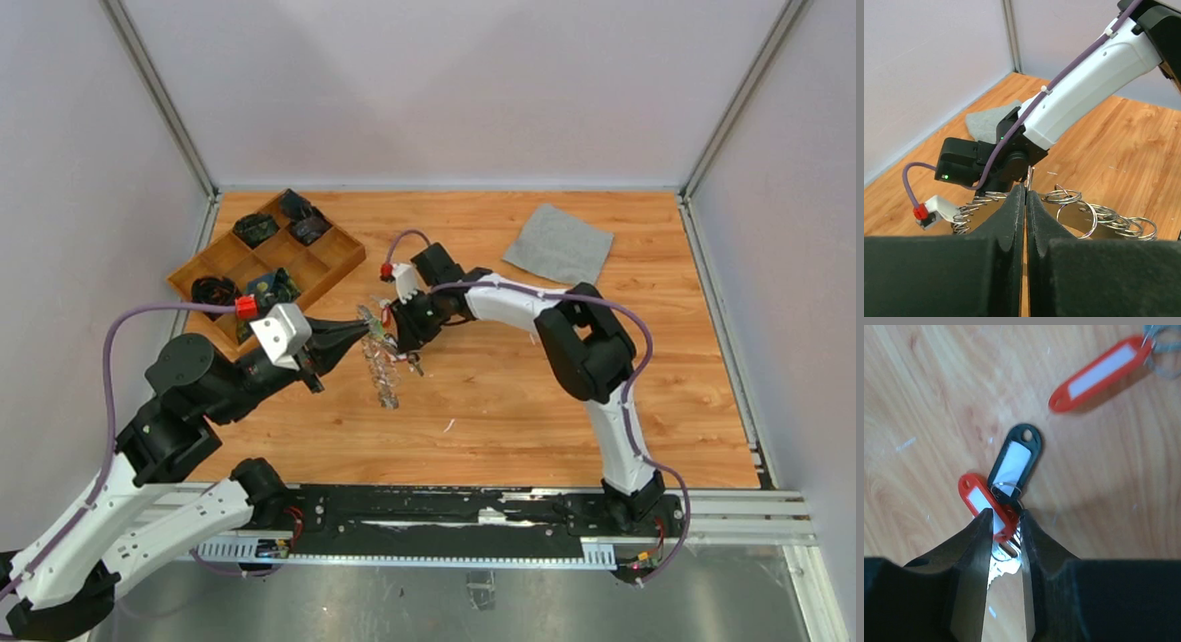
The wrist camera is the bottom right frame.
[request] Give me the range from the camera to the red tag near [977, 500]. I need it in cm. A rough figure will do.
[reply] 15 cm.
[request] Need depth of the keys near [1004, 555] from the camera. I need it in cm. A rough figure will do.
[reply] 16 cm.
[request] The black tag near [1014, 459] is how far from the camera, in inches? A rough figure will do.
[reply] 6 in.
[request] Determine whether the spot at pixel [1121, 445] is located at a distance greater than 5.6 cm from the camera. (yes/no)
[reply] Yes.
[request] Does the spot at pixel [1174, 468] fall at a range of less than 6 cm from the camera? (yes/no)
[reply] No.
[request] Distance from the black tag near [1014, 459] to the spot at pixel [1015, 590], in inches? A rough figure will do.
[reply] 3 in.
